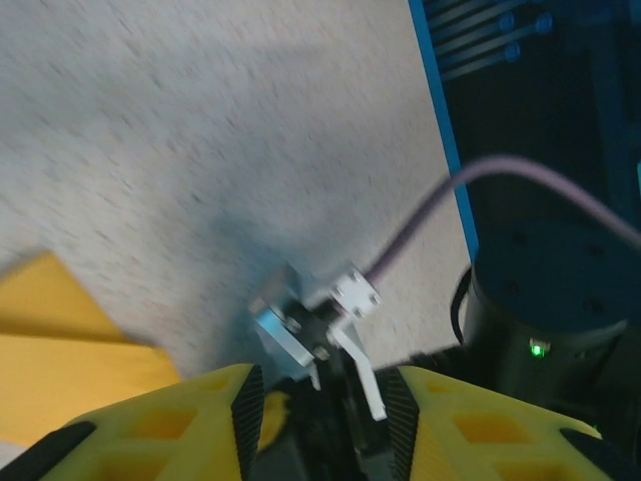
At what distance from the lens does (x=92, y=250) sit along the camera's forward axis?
0.597 feet

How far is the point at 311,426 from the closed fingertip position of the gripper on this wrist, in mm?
109

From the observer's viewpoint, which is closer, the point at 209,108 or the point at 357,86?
the point at 209,108

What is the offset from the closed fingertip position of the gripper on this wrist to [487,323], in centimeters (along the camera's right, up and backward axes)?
(6.4, 0.1, -6.0)

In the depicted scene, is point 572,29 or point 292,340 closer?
point 292,340

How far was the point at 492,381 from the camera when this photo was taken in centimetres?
17.3

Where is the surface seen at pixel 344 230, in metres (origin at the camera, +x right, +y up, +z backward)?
(0.020, 0.008, -0.336)

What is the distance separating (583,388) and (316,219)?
201 millimetres

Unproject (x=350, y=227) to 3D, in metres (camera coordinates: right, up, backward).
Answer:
(0.026, 0.010, -0.343)

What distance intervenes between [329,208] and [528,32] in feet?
1.243

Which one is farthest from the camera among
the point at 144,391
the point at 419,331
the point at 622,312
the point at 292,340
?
the point at 419,331

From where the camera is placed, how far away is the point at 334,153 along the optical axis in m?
0.335

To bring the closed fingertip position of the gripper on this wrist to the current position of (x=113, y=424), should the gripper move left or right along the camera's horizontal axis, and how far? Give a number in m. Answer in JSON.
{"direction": "left", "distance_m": 0.035}

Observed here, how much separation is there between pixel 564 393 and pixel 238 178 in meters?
0.209

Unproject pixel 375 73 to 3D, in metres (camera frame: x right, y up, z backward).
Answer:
(0.057, 0.173, -0.404)

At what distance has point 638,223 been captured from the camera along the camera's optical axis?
0.495 metres

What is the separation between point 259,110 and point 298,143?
0.137ft

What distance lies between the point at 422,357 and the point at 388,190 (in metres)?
0.220

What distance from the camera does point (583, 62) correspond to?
1.524 ft

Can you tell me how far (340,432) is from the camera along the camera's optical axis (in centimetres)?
18.8

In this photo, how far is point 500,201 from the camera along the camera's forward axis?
1.867 ft

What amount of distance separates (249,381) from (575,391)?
0.511ft

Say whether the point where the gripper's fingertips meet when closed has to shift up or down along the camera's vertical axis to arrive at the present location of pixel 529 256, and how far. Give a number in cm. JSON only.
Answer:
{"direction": "up", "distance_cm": 2.8}

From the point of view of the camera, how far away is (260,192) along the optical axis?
0.875 ft

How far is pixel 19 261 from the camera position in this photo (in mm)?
160

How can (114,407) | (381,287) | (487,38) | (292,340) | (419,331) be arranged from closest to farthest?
(114,407) → (292,340) → (381,287) → (419,331) → (487,38)

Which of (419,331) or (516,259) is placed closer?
(516,259)
